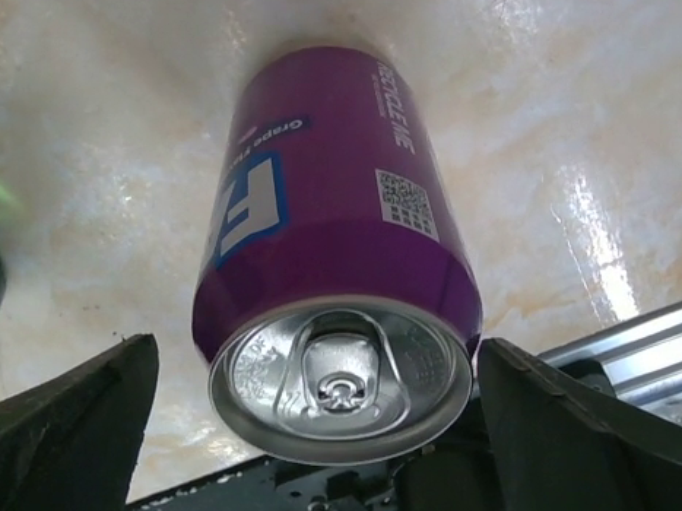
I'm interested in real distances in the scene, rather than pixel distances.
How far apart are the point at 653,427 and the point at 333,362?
0.189 feet

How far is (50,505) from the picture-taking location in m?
0.090

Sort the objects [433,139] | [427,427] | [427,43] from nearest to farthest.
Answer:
1. [427,427]
2. [427,43]
3. [433,139]

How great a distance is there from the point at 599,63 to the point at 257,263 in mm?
149

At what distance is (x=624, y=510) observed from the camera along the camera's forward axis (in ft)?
0.250

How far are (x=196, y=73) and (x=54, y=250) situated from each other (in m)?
0.101

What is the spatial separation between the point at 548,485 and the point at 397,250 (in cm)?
5.1

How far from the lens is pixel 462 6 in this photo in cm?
18.2

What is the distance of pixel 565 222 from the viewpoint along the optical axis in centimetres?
23.8

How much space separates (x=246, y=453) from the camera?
1.087ft

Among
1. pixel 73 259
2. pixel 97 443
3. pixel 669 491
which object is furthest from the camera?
pixel 73 259

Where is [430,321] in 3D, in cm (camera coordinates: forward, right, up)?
(11.0, 1.7, -1.3)

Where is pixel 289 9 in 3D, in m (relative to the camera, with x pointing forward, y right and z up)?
(0.180, -0.016, 0.077)

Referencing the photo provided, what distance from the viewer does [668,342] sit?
0.285 m

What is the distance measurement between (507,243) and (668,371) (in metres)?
0.133

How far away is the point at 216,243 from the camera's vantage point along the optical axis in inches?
4.96

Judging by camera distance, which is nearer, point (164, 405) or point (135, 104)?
point (135, 104)

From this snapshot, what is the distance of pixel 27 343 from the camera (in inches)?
10.54

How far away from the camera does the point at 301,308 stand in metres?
0.106

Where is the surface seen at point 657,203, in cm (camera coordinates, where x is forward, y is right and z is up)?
(23.4, 12.9, 2.1)

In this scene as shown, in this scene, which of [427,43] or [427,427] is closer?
[427,427]

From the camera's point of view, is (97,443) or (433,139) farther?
(433,139)

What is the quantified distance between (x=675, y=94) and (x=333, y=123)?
0.451 ft
